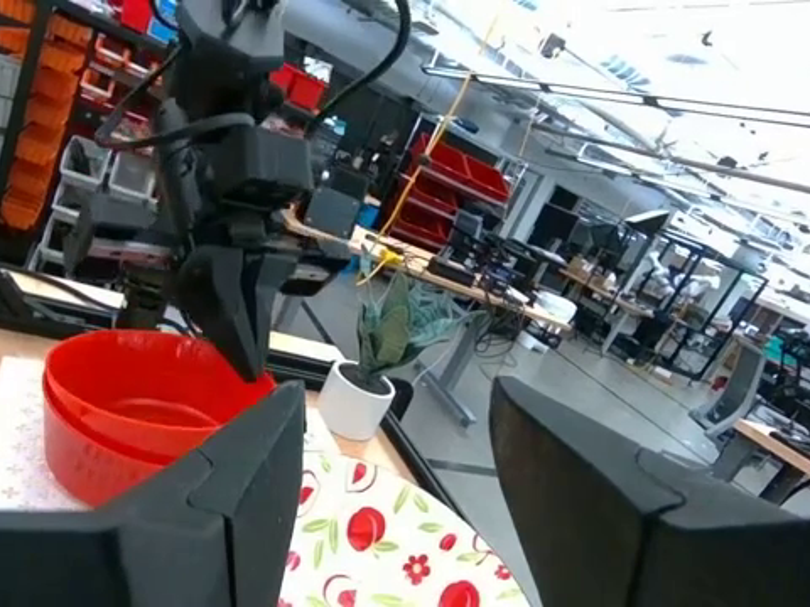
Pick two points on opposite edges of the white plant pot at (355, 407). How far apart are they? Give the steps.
Actual size ≈ 9.0 cm
Opposite edges: (323, 388), (382, 416)
Size in the image = √((382 − 323)² + (416 − 388)²) = 65 px
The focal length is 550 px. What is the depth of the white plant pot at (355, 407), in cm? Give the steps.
Distance from the camera = focal length × actual size ÷ size in the image = 550 × 9.0 ÷ 65 = 76.2 cm
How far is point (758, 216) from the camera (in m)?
5.074
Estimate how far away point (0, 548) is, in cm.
3.5
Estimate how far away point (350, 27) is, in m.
5.098
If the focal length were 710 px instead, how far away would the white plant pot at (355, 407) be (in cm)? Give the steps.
Distance from the camera = focal length × actual size ÷ size in the image = 710 × 9.0 ÷ 65 = 98.3 cm
